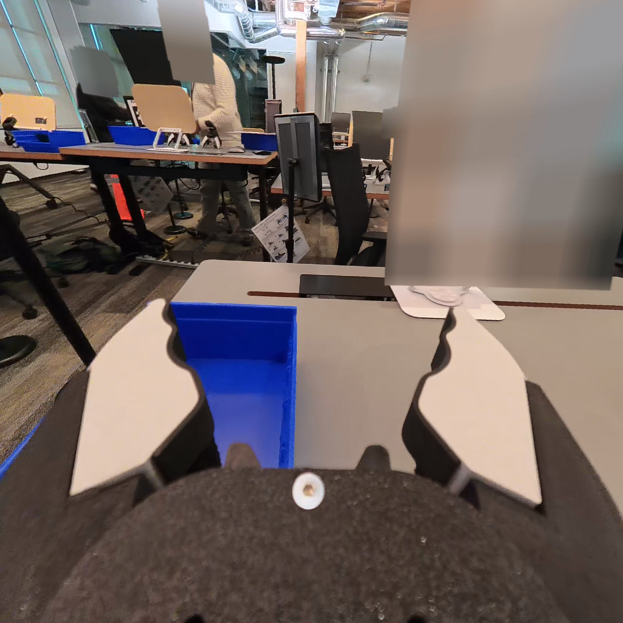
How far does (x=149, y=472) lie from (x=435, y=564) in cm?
5.7

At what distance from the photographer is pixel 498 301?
61.9 centimetres

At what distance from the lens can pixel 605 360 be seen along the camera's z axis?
470mm

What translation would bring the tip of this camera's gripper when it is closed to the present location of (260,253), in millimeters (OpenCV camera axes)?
(-507, -565, 2452)

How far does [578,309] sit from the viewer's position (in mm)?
607

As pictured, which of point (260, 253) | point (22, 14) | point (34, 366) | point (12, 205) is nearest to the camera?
point (34, 366)

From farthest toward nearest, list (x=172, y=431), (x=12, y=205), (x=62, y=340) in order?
(x=12, y=205), (x=62, y=340), (x=172, y=431)

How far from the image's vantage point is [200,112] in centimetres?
186.5

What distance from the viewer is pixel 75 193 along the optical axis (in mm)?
4086

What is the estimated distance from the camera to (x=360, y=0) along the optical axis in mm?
4672

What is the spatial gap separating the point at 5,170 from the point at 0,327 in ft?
9.903

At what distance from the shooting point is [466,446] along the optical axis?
62mm

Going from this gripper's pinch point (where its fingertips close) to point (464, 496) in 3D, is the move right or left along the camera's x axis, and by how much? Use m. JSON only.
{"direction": "right", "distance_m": 0.035}

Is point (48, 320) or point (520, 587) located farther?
point (48, 320)

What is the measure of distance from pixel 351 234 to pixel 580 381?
1.035 m

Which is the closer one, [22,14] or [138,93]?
[138,93]

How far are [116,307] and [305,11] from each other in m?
5.890

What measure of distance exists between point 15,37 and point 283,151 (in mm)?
6788

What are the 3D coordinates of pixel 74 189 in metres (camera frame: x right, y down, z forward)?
(-3.897, -2.000, 4.303)

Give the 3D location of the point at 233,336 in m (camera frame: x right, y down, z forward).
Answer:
(-0.121, 0.039, 0.405)

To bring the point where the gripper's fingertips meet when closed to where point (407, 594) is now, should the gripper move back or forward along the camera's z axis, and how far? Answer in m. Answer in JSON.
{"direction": "back", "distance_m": 0.105}

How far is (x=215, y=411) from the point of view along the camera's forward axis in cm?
35.1

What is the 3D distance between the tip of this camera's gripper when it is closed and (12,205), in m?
5.352

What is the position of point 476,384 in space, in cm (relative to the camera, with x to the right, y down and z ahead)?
(4.9, 2.2, 7.7)

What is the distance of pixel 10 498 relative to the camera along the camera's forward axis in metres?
0.051

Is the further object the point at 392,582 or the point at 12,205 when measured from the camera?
the point at 12,205

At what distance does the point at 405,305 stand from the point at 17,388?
1.755 meters
